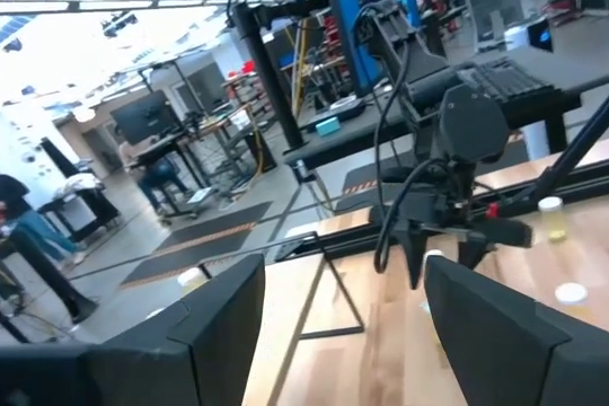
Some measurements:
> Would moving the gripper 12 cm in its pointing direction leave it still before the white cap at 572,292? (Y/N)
Y
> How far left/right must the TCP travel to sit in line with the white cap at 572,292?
right 25.2 cm
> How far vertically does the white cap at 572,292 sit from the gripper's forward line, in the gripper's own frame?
down 15.3 cm
